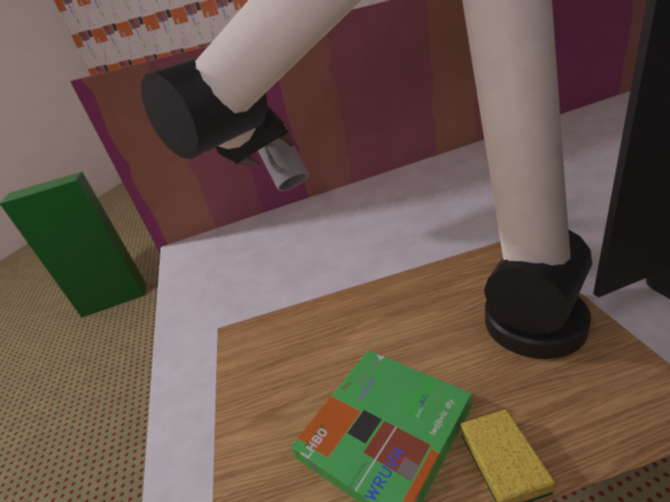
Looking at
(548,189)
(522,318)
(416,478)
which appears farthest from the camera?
(522,318)

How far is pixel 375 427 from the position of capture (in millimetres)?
497

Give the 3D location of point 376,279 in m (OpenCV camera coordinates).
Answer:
(0.079, 0.055, 0.781)

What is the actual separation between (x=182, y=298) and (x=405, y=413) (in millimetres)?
552

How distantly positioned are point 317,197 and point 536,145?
2.475ft

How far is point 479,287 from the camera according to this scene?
0.707 meters

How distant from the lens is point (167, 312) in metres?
0.830

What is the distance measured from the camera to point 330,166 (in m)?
1.131

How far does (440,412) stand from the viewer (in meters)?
0.497

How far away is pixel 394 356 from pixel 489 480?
0.219 metres

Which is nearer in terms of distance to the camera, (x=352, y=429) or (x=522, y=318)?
(x=352, y=429)

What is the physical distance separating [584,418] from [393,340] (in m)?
0.265

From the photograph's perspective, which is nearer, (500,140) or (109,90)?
(500,140)

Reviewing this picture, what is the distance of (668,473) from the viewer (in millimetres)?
1092

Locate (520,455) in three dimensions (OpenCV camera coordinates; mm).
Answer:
(199, 220, 438)

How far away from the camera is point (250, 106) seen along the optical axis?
515 mm

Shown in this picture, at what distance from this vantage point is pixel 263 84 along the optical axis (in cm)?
48.1
